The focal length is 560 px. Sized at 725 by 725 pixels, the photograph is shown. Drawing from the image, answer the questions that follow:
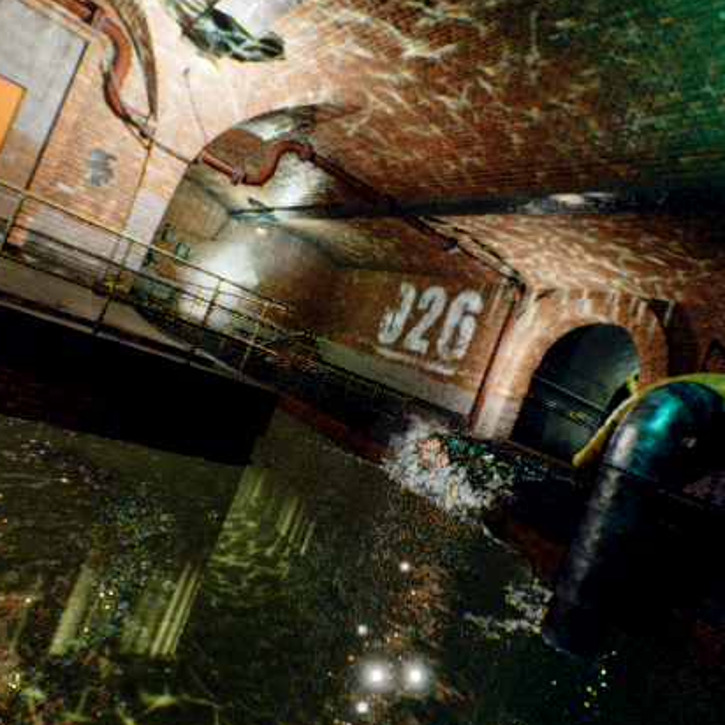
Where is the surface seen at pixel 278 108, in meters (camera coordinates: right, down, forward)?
(-1.34, -4.13, 9.12)

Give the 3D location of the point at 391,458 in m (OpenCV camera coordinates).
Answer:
(0.71, 2.27, 13.39)

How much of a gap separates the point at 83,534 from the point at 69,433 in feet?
4.66

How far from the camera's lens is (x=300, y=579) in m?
14.0

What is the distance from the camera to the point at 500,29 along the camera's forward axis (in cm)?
599

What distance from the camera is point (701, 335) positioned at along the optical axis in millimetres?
10917

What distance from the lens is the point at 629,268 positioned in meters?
11.3

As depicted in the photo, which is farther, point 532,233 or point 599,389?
point 599,389

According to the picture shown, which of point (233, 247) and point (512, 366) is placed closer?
point (512, 366)

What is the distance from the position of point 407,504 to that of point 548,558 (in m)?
3.67

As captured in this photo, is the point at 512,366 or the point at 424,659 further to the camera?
the point at 512,366

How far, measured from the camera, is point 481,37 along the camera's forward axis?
6.25m

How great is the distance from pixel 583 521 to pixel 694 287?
6.79 metres

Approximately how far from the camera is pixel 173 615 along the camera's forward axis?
337 inches

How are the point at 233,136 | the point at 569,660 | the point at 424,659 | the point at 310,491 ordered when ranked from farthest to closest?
1. the point at 310,491
2. the point at 233,136
3. the point at 424,659
4. the point at 569,660

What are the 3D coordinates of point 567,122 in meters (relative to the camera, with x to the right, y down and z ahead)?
(2.62, -3.07, 7.08)

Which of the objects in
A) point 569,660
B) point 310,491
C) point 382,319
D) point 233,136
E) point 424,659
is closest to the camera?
point 569,660

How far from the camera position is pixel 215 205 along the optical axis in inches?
780

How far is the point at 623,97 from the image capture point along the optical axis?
625 cm

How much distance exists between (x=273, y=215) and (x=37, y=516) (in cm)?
1192

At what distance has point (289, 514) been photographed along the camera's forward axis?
16.0 meters

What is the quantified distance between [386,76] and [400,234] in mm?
7929

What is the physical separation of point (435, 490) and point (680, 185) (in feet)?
25.3
